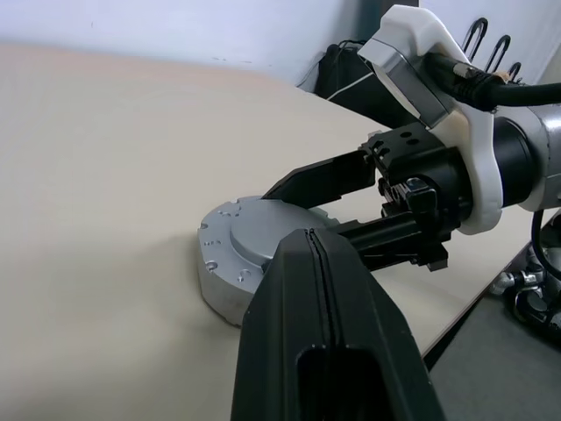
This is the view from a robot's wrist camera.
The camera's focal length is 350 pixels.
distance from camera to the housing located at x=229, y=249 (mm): 185
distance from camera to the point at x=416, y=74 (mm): 137
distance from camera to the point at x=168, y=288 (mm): 191
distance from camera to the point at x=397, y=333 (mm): 62
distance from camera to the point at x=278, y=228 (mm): 194
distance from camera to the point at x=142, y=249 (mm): 213
